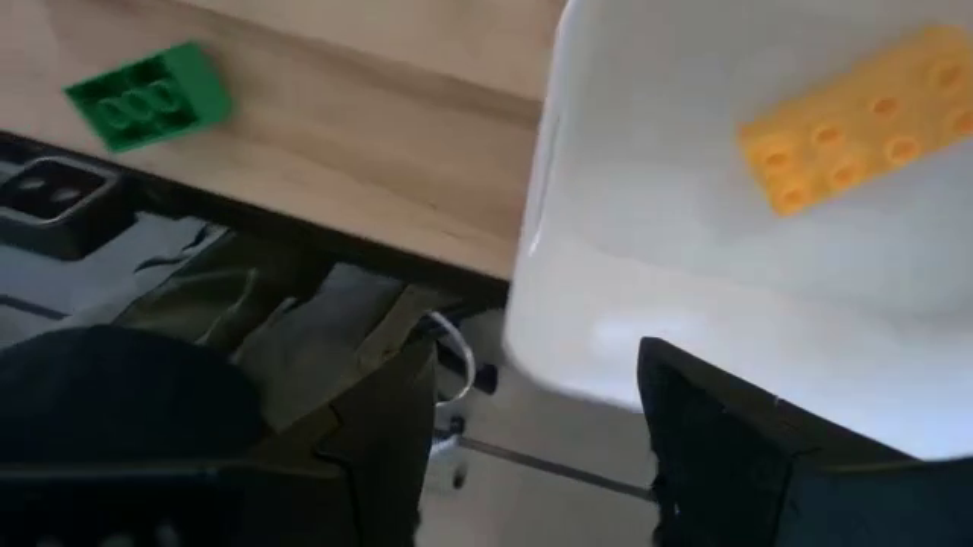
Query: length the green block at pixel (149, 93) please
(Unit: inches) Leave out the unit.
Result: 2.6
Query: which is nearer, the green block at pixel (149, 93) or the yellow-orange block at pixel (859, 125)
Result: yellow-orange block
